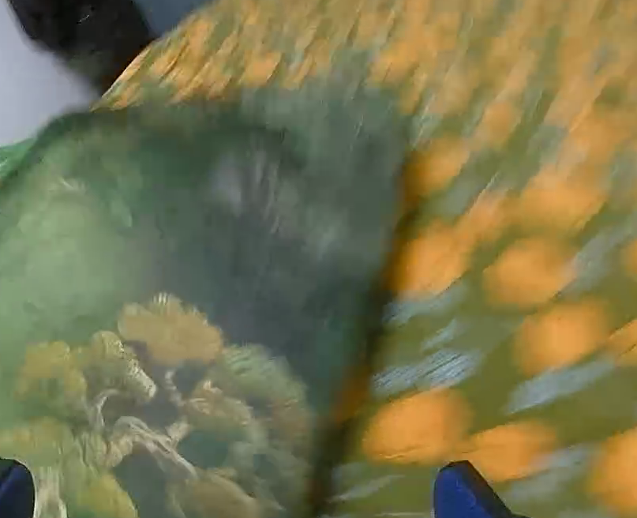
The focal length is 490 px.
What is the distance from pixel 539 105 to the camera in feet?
1.072

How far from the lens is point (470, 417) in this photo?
0.542 ft

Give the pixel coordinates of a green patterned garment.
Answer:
(147, 341)

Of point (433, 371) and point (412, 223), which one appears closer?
point (433, 371)

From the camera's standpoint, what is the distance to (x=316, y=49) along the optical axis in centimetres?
52.7

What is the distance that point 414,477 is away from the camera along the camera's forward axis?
0.154 metres

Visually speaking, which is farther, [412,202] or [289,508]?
[412,202]

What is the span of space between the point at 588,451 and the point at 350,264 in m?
0.121

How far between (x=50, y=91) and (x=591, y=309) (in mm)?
2041

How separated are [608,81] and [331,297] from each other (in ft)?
1.080

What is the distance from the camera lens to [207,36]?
2.246 ft

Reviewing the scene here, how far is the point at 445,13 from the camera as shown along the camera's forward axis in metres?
0.529

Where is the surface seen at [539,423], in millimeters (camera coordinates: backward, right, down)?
(-155, 82, 56)

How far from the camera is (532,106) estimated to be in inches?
12.89

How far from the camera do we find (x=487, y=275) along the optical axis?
0.218 meters

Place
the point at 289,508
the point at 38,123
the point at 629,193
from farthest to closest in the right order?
the point at 38,123 > the point at 629,193 > the point at 289,508

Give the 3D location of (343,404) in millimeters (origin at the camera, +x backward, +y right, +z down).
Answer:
(-175, 10, 54)

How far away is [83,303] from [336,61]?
0.409 metres
